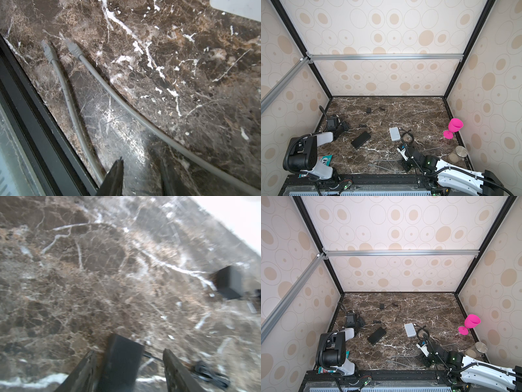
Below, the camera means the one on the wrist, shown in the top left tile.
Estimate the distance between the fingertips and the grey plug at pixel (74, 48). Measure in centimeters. 15.6
